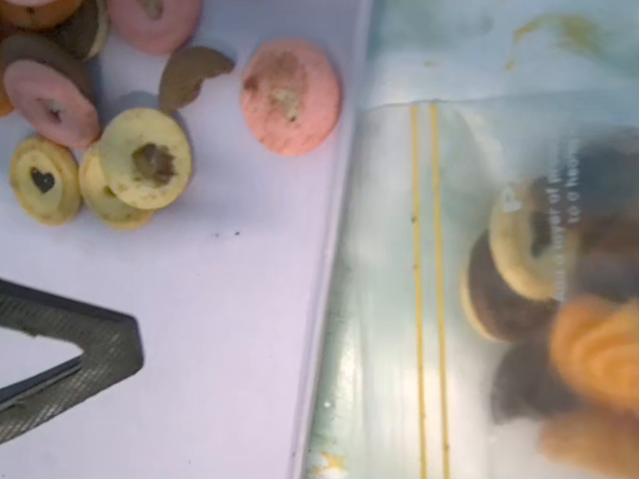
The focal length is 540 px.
Query: The spot at pixel <139, 422> is how far from the spot at pixel <410, 159>?
[A] 14.7 cm
[B] 22.2 cm
[C] 9.8 cm
Result: A
Query: For this image, determine the depth of the spot at pixel <27, 232>.
[A] 21.2 cm
[B] 14.3 cm
Result: A
Query: Check whether the spot at pixel <221, 268> lies at a greater depth than the spot at pixel <139, 422>.
[A] No
[B] Yes
Result: A
Query: From the camera's point of view, is the spot at pixel <410, 159> more than 40 cm away?
[A] No
[B] Yes
Result: A
Query: In three-dimensional space, how far apart are the spot at pixel <17, 71> and the spot at pixel <221, 268>?
[A] 5.7 cm
[B] 8.7 cm
[C] 3.7 cm
Result: B
Query: Camera-to-spot at pixel <311, 119> range?
[A] 15.9 cm
[B] 11.3 cm
[C] 8.1 cm
Result: A
